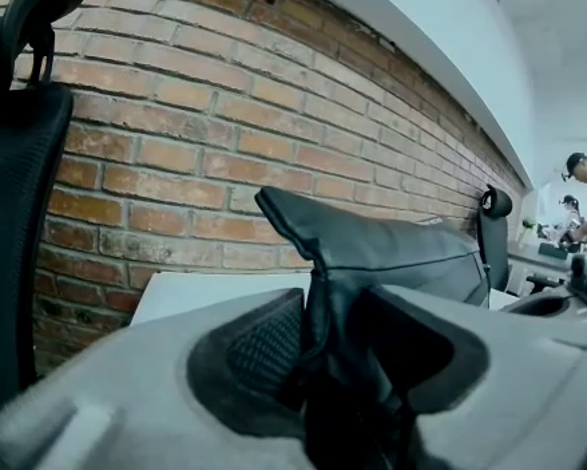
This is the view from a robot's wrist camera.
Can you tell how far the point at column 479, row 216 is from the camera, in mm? approx. 697 millimetres
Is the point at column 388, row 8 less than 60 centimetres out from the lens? yes
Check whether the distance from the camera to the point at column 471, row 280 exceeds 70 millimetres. yes
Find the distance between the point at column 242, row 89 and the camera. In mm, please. approx. 332 millimetres
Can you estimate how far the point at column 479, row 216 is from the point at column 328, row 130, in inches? approx. 33.5 inches
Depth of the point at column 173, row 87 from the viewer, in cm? approx. 29.1 centimetres
